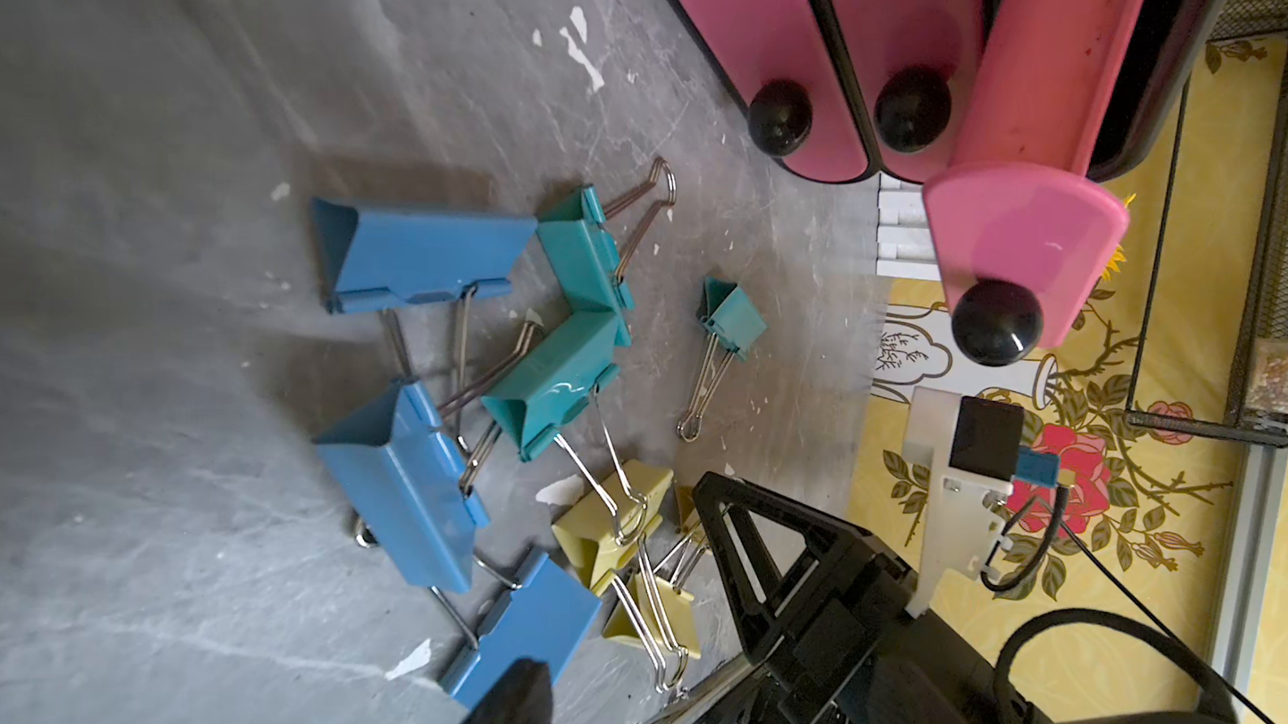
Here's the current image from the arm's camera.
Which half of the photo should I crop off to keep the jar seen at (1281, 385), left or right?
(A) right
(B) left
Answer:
B
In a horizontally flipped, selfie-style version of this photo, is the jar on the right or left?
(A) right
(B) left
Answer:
B
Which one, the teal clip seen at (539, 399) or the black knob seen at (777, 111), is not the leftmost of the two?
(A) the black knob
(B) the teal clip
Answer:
A
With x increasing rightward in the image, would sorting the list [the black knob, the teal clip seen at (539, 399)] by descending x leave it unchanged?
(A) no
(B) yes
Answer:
B
